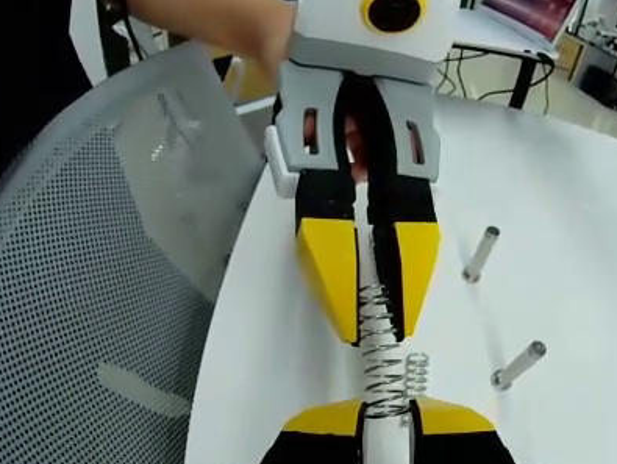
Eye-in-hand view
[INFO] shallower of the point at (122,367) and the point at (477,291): point at (122,367)
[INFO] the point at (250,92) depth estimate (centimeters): 126.3
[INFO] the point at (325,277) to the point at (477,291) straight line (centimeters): 18.7
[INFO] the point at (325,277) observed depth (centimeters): 12.2
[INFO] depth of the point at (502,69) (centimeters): 312.7
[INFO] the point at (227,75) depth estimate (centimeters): 126.7
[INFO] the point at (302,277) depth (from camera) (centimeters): 27.0
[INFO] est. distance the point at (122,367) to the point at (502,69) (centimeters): 428.8
